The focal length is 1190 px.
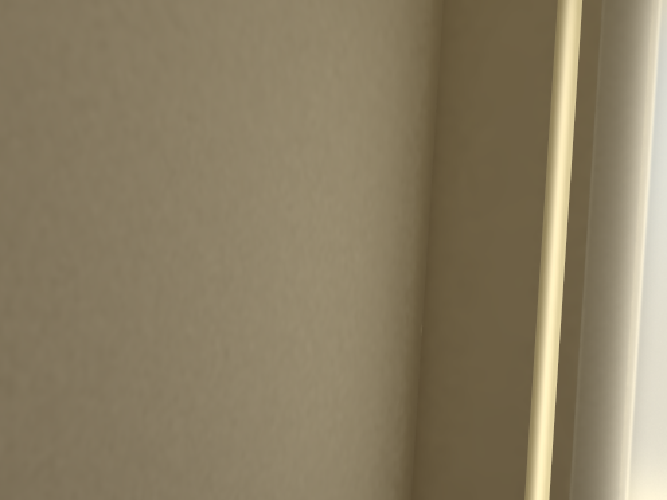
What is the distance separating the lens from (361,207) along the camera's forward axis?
318 centimetres

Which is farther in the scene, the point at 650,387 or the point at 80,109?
the point at 650,387

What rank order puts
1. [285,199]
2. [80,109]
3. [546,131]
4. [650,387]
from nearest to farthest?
1. [80,109]
2. [285,199]
3. [650,387]
4. [546,131]

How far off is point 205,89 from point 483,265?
1.18m

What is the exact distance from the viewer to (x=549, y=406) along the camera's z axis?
3461 millimetres

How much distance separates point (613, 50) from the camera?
10.7 feet

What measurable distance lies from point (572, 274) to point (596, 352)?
0.22m

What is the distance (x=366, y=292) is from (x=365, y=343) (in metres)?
0.14

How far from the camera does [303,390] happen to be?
2962mm

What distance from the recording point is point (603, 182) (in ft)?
10.7

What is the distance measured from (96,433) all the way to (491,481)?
144cm

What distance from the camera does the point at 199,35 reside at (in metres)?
2.55

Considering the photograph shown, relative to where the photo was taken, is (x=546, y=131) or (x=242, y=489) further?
(x=546, y=131)

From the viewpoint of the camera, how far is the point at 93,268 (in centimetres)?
229

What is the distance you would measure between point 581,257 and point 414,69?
704 millimetres

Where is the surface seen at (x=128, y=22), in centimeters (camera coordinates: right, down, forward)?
(-40, -45, 235)

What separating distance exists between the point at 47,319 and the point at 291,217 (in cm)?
85

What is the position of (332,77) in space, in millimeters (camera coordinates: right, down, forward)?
(-3, -434, 3028)

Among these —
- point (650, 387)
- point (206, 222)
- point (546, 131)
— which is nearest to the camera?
point (206, 222)

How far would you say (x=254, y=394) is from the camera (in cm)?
278

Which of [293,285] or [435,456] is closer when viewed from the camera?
[293,285]

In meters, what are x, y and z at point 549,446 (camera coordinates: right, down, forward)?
(0.63, 0.57, 3.48)

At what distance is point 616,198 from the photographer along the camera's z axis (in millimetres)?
3233
